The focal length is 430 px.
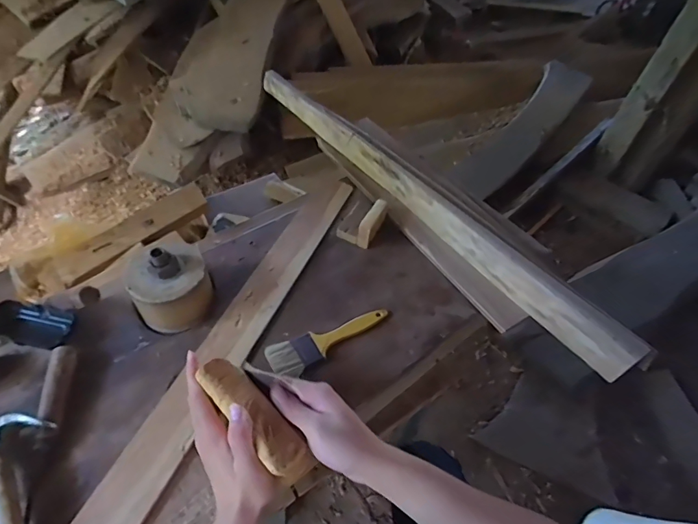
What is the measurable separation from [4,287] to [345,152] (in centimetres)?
64.4

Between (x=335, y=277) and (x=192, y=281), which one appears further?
(x=335, y=277)

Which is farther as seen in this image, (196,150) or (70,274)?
(196,150)

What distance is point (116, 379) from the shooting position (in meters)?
0.531

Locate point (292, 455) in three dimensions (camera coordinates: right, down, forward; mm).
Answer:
(-55, 186, 411)

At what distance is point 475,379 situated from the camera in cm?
138.8

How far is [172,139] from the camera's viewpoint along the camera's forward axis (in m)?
1.673

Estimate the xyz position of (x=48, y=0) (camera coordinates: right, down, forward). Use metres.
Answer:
(-1.228, -1.066, 1.744)

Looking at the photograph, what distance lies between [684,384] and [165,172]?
1896mm

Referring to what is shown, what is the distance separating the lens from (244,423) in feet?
1.338

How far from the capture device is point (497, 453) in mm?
1233

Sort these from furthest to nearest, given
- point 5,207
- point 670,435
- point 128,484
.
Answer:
point 5,207
point 670,435
point 128,484

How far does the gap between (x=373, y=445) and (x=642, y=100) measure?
197.2 centimetres

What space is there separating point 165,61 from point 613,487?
2465mm

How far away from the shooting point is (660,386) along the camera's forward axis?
1.327m

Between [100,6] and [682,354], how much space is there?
2554mm

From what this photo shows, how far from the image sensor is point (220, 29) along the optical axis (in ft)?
6.465

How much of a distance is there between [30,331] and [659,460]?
158.0 cm

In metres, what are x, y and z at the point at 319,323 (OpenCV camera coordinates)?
(-0.042, 0.088, 0.611)

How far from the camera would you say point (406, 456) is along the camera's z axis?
0.431 metres

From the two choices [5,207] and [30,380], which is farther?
[5,207]

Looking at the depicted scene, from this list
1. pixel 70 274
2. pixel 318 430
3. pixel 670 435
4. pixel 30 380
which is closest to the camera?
pixel 318 430

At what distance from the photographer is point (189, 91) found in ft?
5.679
